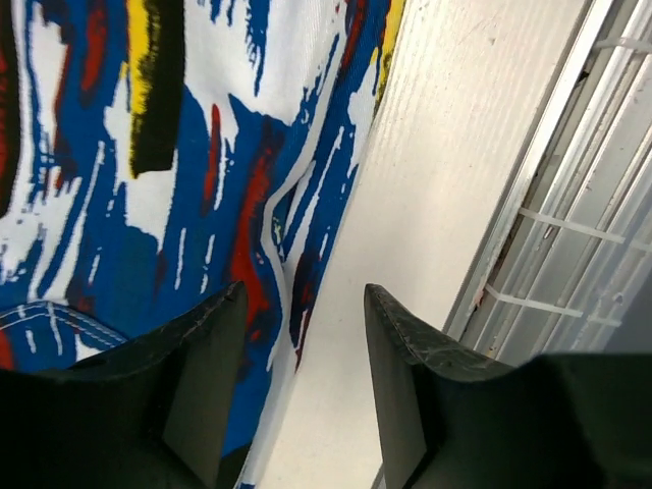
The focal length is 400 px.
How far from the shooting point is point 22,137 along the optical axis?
0.577 feet

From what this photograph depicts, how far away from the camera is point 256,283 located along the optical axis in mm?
208

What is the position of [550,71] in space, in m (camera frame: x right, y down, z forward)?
(0.115, -0.087, 0.196)

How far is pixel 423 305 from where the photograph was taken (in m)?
0.238

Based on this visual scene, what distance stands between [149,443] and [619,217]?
26.8 cm

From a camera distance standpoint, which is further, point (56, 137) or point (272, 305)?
point (272, 305)

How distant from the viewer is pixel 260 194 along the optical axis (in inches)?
7.60

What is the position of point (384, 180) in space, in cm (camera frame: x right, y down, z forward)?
(3.4, -3.5, 20.7)

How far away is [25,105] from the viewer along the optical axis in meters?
0.172

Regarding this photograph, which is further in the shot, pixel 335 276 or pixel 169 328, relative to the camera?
pixel 335 276

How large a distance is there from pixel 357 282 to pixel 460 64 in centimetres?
12.3

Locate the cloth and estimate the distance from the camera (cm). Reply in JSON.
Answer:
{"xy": [154, 153], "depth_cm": 18.4}

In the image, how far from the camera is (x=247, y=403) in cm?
22.7

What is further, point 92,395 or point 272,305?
point 272,305

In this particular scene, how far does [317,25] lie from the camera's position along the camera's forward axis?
6.76 inches

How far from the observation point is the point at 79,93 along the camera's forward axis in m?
0.172

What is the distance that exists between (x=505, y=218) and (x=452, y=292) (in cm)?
5.2

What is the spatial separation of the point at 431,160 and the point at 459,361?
14.9cm
